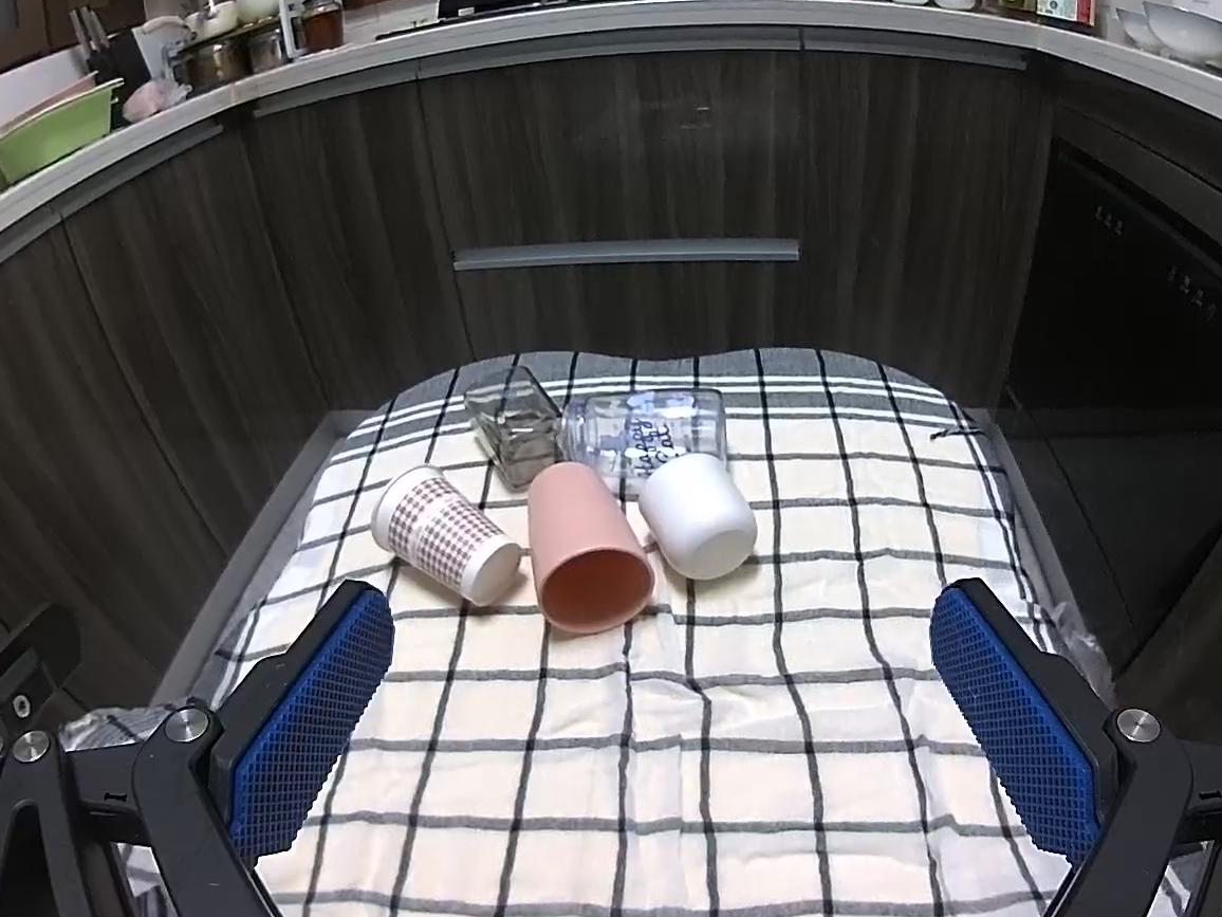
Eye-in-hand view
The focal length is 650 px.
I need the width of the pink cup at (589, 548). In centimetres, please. 6.5 centimetres
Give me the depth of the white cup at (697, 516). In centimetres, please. 40.5 centimetres
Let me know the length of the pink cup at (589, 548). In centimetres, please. 11.8 centimetres
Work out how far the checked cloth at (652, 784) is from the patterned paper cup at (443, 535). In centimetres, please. 20.4 centimetres
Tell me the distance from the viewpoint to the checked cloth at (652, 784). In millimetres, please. 310 millimetres
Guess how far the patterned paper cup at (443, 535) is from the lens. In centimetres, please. 40.3 centimetres
